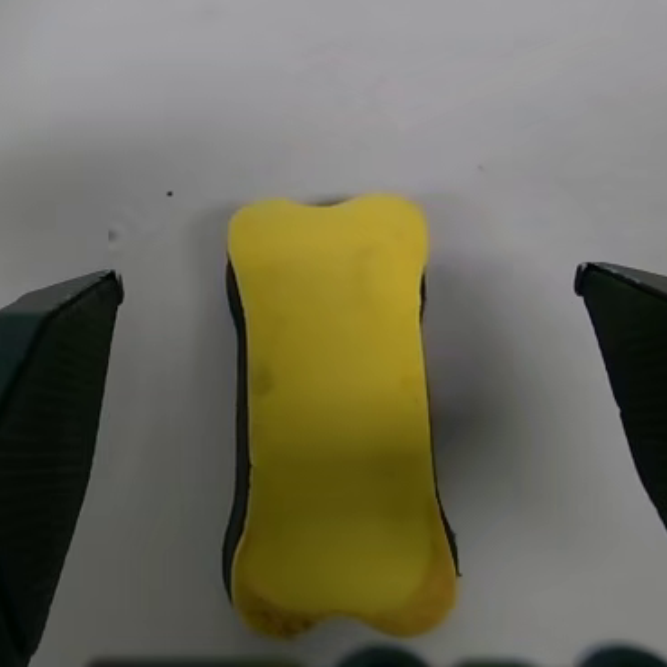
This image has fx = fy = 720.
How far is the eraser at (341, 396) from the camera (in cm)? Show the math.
True size ≈ 6.7 cm
Endpoints: (341, 201), (341, 617)
Size in pixels = 617 - 201 = 416 px
Distance from the camera = focal length · true size / size in pixels = 720 · 6.7 / 416 = 11.6 cm
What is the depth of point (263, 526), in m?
0.11
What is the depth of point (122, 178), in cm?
15.0
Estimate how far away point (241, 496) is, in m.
0.11
